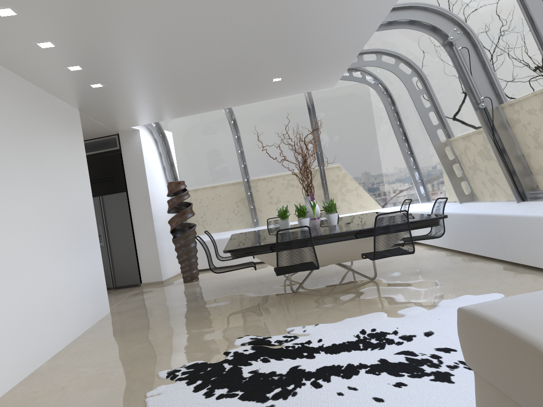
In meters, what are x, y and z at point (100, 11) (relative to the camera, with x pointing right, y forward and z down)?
(-1.36, 3.75, -1.53)

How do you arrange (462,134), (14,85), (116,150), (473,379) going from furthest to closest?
(116,150) → (462,134) → (14,85) → (473,379)

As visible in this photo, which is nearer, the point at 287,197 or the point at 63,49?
the point at 63,49

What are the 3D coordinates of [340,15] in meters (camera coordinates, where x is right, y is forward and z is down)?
(0.68, 4.62, -1.85)

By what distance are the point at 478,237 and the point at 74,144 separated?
5547 millimetres

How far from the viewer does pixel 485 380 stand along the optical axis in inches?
46.6

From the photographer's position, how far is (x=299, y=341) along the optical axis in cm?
392

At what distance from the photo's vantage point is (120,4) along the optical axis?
368 centimetres

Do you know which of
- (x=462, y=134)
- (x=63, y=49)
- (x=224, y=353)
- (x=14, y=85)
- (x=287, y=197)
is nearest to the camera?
(x=224, y=353)

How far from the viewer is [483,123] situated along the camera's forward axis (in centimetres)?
570

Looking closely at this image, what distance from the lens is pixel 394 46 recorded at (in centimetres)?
695

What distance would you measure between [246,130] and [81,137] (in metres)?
3.53

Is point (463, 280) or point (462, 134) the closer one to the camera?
point (463, 280)

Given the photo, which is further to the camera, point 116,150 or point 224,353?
point 116,150

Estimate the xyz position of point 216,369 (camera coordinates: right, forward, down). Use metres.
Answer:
(-0.41, 3.54, 1.25)

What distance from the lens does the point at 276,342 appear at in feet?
13.0

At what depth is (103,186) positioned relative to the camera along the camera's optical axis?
8913 mm

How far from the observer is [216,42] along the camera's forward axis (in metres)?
4.82

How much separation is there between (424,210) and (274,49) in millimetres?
4316

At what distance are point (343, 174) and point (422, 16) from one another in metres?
4.06

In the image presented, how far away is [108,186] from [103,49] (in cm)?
472

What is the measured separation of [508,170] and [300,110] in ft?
14.1

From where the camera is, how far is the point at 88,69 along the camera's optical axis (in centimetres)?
504
